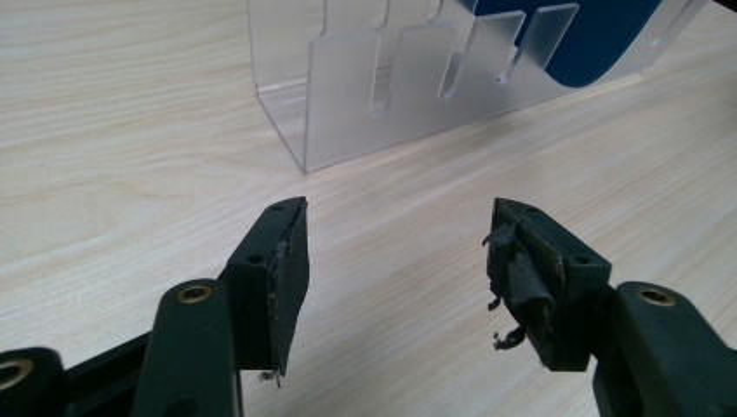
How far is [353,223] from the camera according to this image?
16.9 cm

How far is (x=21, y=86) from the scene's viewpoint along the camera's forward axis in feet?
0.607

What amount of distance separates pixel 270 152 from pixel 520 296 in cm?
14.1

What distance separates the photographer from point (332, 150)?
6.98 inches

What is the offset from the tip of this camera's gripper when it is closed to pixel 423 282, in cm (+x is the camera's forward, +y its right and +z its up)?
(4.3, 1.3, -2.3)

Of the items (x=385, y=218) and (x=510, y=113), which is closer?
(x=385, y=218)

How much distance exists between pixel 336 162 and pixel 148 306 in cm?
10.0

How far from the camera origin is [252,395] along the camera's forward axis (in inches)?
4.78

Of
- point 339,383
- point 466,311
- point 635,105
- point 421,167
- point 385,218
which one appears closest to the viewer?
point 339,383

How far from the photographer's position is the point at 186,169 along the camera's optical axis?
0.171m

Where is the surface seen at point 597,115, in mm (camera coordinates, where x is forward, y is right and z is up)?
(252, 154, 63)

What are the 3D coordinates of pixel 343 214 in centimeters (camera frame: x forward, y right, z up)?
(17.1, -1.1, -0.3)

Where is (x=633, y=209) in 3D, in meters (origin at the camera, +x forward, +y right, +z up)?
(0.203, 0.144, 0.000)

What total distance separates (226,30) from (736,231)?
0.321 metres

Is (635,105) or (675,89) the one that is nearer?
(635,105)

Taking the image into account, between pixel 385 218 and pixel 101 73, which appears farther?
pixel 101 73

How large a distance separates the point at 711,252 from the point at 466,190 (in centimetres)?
13.2

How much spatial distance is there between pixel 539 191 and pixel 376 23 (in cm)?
13.2

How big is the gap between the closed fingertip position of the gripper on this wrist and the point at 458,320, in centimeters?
5.7

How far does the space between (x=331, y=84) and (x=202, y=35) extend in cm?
13.9

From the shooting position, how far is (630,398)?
6.3 cm

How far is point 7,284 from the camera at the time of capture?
0.129 meters

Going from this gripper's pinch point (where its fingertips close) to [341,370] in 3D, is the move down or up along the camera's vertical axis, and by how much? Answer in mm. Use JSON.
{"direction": "down", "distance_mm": 49}

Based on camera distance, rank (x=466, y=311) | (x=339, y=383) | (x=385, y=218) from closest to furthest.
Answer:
(x=339, y=383), (x=466, y=311), (x=385, y=218)

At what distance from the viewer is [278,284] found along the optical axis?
0.243 feet

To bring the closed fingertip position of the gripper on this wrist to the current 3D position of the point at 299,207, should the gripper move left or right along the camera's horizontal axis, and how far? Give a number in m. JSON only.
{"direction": "left", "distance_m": 0.027}

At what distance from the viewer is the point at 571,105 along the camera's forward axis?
253 millimetres
